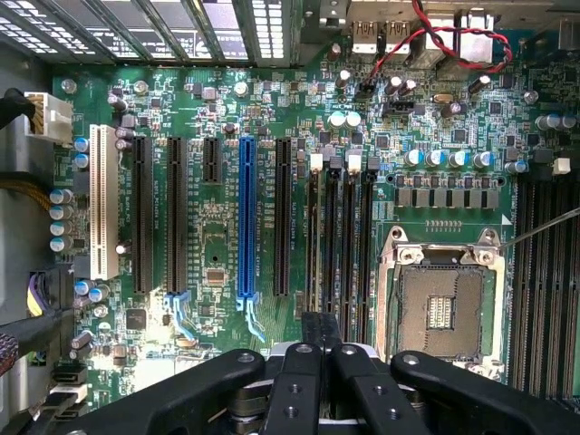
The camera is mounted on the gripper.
If I drew a straight line from pixel (504,306) to pixel (105,206), how long would it be, in mm? No need to be exact. Spell it out.
=> two hundred thirty-eight millimetres
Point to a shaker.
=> not found
Does this frame include the open CPU socket? Reply YES or NO.
=> YES
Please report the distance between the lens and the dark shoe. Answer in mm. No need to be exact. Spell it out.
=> not in the image
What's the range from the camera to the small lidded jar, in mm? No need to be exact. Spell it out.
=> not found
